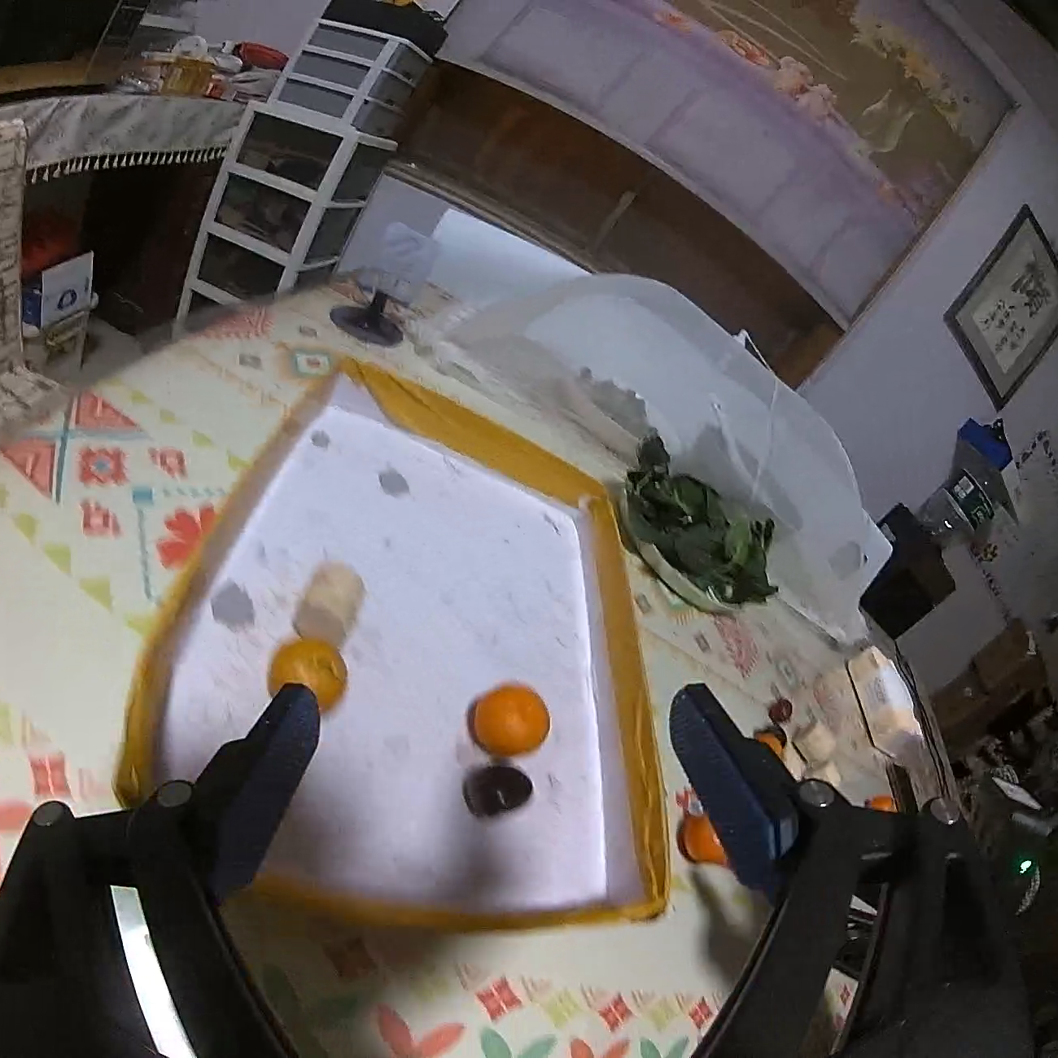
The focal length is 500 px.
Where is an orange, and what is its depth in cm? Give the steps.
Pixel: (511, 718)
Edge pixels: (471, 720), (549, 720)
Apparent size = 549 − 471 = 78 px
Actual size ≈ 3.6 cm
Depth = focal length × actual size / apparent size = 500 × 3.6 / 78 = 23.1 cm
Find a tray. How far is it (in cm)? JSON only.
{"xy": [484, 548], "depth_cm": 32.9}
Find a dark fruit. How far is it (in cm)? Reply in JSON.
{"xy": [498, 788], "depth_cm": 19.6}
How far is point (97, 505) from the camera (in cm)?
19.6
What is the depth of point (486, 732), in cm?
21.7
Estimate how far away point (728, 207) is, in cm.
105.2
